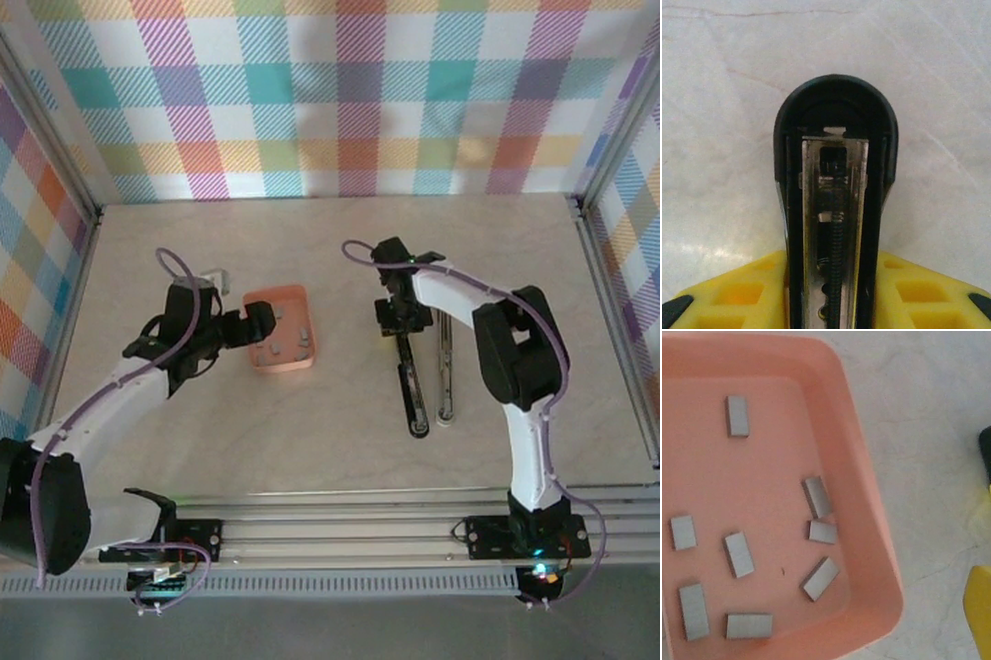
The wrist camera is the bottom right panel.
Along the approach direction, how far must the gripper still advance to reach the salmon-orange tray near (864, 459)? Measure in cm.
14.5 cm from the fingertips.
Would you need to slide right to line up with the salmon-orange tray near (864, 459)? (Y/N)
Y.
